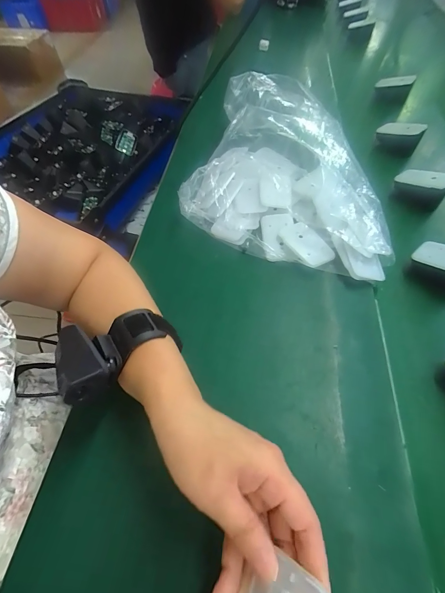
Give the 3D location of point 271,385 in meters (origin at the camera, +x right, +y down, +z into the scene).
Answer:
(0.048, 0.086, 0.289)

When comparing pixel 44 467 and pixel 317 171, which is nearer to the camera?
pixel 44 467

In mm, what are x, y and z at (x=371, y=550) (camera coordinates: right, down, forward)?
(106, 181, 210)

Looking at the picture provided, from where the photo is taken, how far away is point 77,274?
0.264m

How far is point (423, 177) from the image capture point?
0.404 metres

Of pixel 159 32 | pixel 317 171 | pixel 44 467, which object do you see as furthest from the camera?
pixel 159 32

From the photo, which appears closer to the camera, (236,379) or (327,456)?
(327,456)

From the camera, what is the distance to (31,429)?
0.283 metres

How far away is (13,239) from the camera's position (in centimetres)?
21.4

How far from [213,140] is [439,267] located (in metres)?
0.439

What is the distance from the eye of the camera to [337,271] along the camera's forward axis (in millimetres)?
342

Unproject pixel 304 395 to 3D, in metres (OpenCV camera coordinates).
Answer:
(0.077, 0.093, 0.276)

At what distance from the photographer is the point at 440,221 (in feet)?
1.285

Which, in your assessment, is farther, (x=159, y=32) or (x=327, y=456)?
(x=159, y=32)

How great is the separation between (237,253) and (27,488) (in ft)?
1.027

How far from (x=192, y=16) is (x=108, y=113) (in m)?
0.380

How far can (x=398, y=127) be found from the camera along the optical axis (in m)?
0.471

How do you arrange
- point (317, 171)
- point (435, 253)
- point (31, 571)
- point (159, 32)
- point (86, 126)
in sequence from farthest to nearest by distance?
point (159, 32)
point (86, 126)
point (317, 171)
point (435, 253)
point (31, 571)

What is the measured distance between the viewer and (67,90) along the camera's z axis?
85.3cm

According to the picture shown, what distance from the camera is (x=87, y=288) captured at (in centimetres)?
26.8

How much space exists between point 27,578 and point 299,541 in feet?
0.675

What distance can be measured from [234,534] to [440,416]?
0.729 feet

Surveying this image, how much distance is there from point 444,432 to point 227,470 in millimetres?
223
